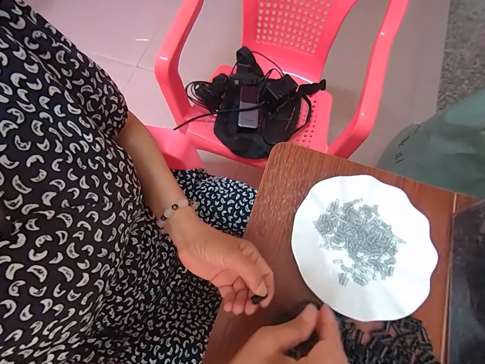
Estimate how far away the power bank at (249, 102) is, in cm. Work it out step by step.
Endpoints: (251, 86), (247, 128)
Physical size ≈ 10.9 cm
Apparent size = √((251 − 247)² + (128 − 86)²) = 42 px
Focal length ≈ 240 px
Depth = focal length × physical size / apparent size = 240 × 10.9 / 42 = 62.3 cm
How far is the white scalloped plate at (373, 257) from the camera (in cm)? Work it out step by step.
Endpoints: (292, 251), (437, 252)
Physical size ≈ 20.5 cm
Apparent size = √((437 − 292)² + (252 − 251)²) = 145 px
Depth = focal length × physical size / apparent size = 240 × 20.5 / 145 = 33.9 cm
